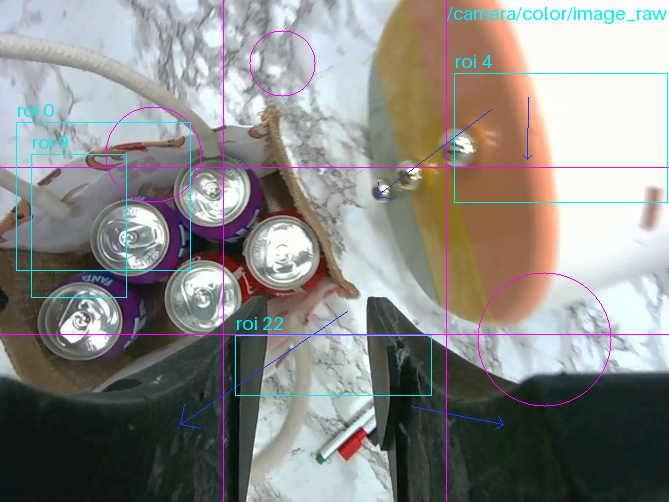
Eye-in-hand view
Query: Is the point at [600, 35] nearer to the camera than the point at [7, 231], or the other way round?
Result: point at [600, 35]
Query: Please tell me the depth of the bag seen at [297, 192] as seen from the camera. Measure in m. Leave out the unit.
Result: 0.279
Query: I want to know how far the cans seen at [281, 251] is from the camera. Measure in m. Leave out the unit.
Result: 0.297
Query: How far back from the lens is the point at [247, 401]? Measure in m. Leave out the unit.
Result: 0.109
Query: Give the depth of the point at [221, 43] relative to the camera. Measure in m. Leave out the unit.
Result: 0.411
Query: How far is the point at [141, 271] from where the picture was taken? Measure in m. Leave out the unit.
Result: 0.289
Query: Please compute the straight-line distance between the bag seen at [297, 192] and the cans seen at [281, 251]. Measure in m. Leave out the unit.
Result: 0.045
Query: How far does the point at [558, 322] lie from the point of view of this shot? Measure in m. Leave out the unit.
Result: 0.454
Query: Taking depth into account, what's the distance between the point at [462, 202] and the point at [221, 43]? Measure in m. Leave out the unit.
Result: 0.308
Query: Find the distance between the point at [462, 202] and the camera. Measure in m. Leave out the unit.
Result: 0.253
